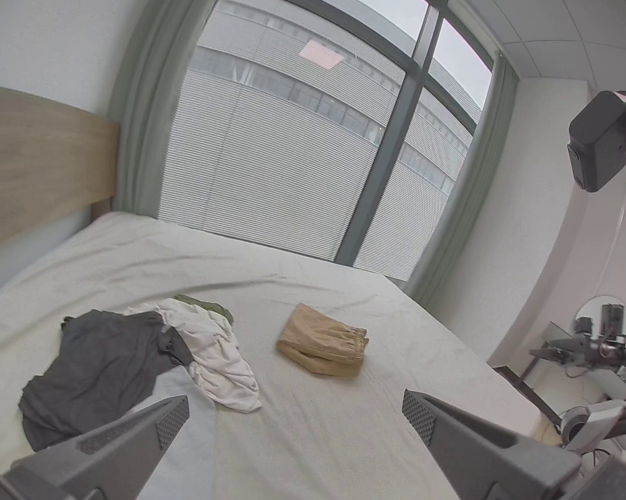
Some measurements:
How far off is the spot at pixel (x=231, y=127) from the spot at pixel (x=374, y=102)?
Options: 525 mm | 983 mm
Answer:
983 mm
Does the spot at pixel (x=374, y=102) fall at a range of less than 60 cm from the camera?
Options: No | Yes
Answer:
No
